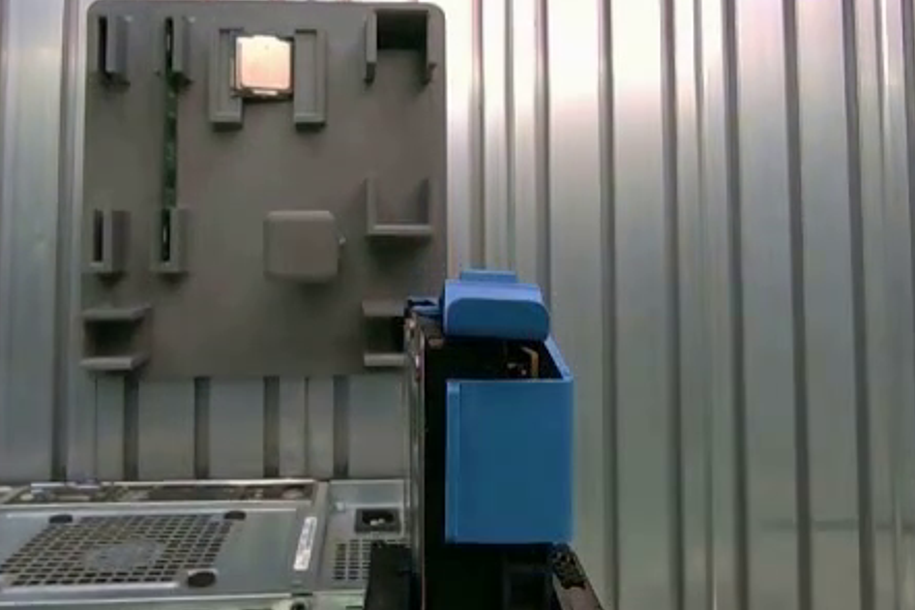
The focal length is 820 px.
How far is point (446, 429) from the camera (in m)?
0.128
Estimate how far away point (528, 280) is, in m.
0.485
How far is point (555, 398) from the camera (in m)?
0.121
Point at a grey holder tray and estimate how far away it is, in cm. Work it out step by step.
Position in the image: (266, 135)
Opposite edges: (263, 3), (263, 373)
Apparent size = 373 − 3 = 370 px
Physical size ≈ 21.2 cm
Depth = focal length × physical size ÷ apparent size = 820 × 21.2 ÷ 370 = 47.0 cm
